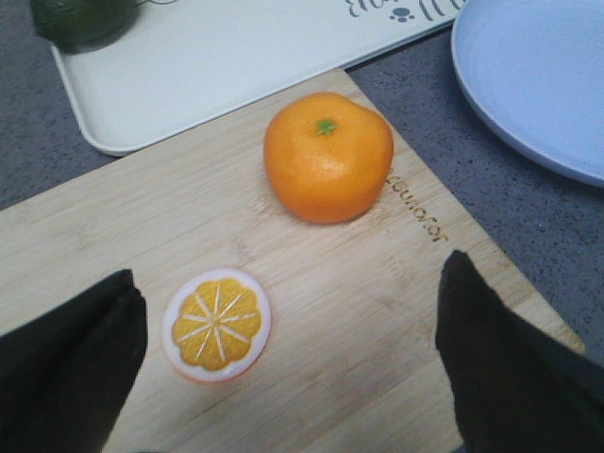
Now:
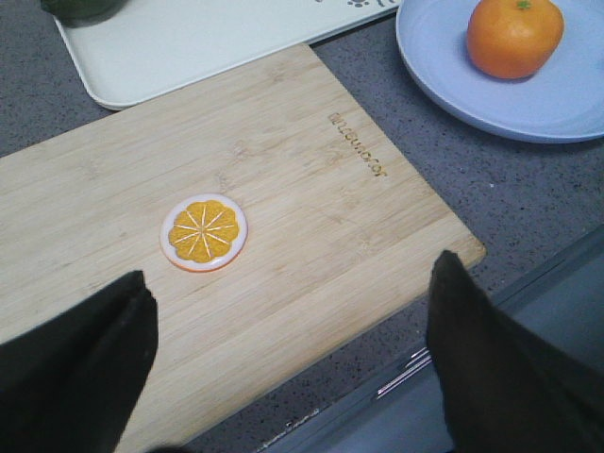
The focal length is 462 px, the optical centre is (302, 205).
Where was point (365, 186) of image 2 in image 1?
[422, 256]
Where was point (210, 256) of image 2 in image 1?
[224, 359]
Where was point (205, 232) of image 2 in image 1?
[218, 325]
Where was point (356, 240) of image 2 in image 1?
[413, 334]
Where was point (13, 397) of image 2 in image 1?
on the gripper
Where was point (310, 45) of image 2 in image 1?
[347, 70]
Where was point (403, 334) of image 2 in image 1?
out of view
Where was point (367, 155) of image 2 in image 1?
[421, 212]
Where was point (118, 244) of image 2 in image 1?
hidden
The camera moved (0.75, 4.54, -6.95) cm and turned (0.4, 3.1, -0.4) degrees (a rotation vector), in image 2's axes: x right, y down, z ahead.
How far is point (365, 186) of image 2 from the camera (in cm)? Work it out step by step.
In image 1: (422, 256)
Lens distortion: small
Corrected for the turn = (422, 256) rotated by (-0.4, -3.1, 0.4) degrees = (395, 259)
Parallax in y = 259 − 186 = 73 px
Pixels from centre = 259 − 205 = 54 px
Depth = (focal length × move down − pixels from centre × move ahead) / parallax = (462 × 4.54 − 54 × (-6.95)) / 73 = (2097.48 − (-375.3)) / 73 = 2472.78 / 73 = 33.9 cm
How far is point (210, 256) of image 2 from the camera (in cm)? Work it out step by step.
In image 1: (224, 359)
Lens distortion: small
Corrected for the turn = (224, 359) rotated by (-0.4, -3.1, 0.4) degrees = (197, 364)
Parallax in y = 364 − 256 = 108 px
Pixels from centre = 364 − 205 = 159 px
Depth = (focal length × move down − pixels from centre × move ahead) / parallax = (462 × 4.54 − 159 × (-6.95)) / 108 = (2097.48 − (-1105.05)) / 108 = 3202.53 / 108 = 29.7 cm
